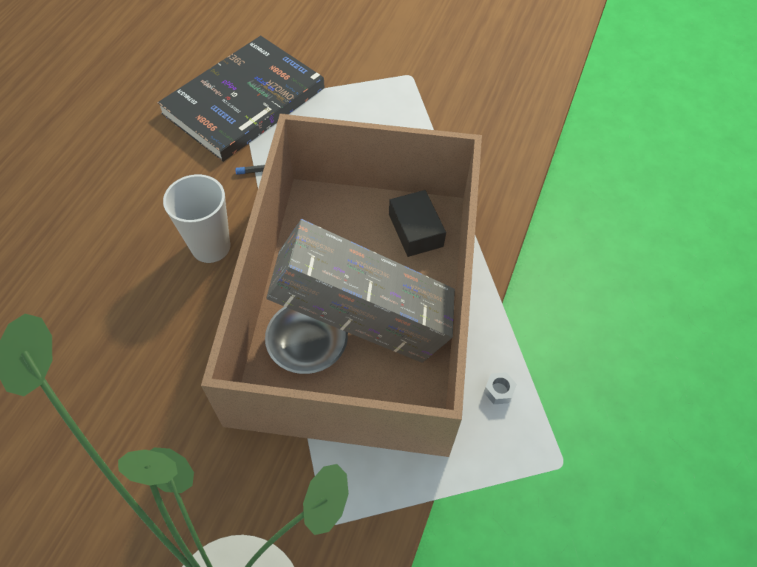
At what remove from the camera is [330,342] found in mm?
825

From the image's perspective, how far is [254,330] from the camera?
32.97 inches

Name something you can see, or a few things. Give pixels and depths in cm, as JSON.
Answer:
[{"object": "book", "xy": [241, 97], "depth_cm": 102.3}, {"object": "cup", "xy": [198, 204], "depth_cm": 87.3}]

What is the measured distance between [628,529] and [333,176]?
0.972 meters

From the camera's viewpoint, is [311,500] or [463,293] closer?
[311,500]

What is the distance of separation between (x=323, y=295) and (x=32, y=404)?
1.218ft

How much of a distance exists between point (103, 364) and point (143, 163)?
0.319 metres

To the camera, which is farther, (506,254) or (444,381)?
(506,254)

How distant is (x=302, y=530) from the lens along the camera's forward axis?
0.718m

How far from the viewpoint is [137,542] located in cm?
70.9

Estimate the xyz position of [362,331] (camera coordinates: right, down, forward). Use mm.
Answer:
(-18, 54, 769)

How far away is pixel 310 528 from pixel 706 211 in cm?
166.5

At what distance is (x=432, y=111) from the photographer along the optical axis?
1.046m

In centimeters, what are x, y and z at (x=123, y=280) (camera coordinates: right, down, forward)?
(-33.0, -0.3, 87.7)

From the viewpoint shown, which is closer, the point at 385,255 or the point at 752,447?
the point at 385,255

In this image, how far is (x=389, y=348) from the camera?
0.789m

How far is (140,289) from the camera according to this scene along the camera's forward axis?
2.856 feet

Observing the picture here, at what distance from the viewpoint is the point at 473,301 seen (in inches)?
34.14
